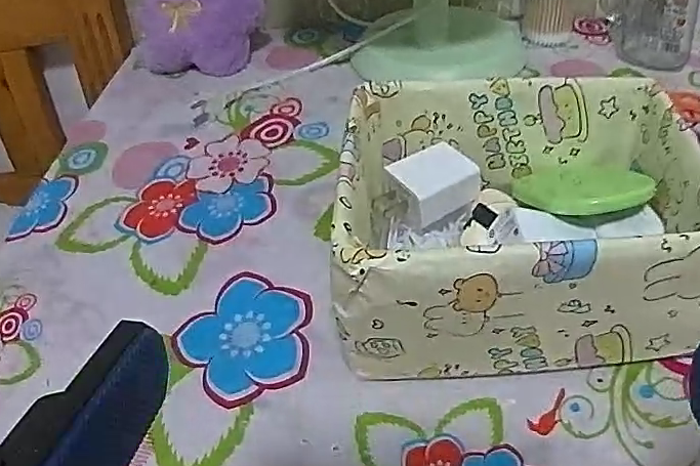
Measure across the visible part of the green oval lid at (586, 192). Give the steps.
Real size ~ 8.4 cm
Opposite edges: (511, 192), (654, 192)
Size in the image = 654 - 511 = 143 px
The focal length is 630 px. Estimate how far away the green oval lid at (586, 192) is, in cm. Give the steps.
Distance from the camera = focal length * real size / size in the image = 630 * 8.4 / 143 = 37.0 cm
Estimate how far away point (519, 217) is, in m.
0.328
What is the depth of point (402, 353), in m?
0.297
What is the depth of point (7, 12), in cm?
62.8
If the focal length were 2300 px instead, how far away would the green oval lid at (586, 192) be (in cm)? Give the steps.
Distance from the camera = focal length * real size / size in the image = 2300 * 8.4 / 143 = 135.1 cm
